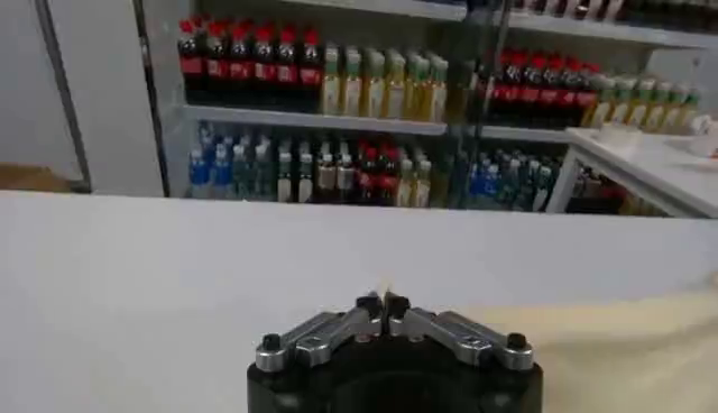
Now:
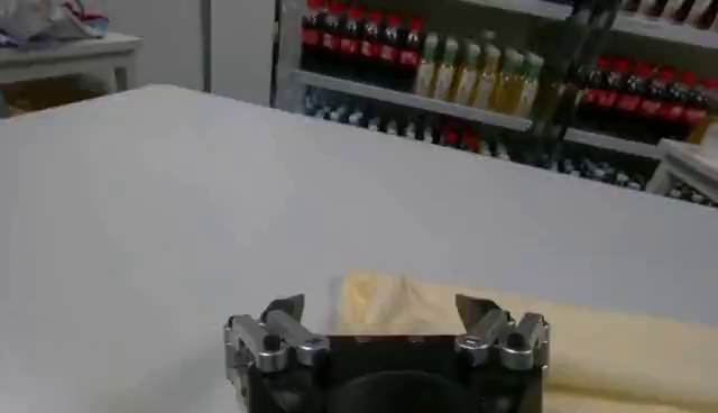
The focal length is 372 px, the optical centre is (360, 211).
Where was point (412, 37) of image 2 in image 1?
[310, 53]
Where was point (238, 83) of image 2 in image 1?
[114, 120]
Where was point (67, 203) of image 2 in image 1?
out of view
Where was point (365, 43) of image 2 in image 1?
[258, 65]
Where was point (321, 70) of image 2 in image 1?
[212, 101]
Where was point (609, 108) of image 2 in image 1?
[514, 101]
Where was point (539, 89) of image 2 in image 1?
[447, 91]
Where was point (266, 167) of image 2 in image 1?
[163, 327]
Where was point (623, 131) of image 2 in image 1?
[529, 121]
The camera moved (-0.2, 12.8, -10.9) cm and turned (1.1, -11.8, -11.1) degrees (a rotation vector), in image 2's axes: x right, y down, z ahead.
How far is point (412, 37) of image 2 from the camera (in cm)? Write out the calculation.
Same point in image 1: (310, 53)
Lens distortion: small
Corrected for the turn = (310, 53) rotated by (-1.1, 11.8, 11.1) degrees = (417, 62)
Parallax in y = 62 − 37 = 25 px
Pixels from centre = 62 − 211 = -149 px
Depth = (focal length × move down − pixels from centre × move ahead) ÷ parallax = (372 × 12.8 − (-149) × (-10.9)) ÷ 25 = (4761.6 − 1624.1) ÷ 25 = 3137.5 ÷ 25 = 125.5 cm
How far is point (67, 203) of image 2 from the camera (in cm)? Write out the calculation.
Same point in image 1: out of view, so can't triangulate
Estimated depth ≈ 31.5 cm
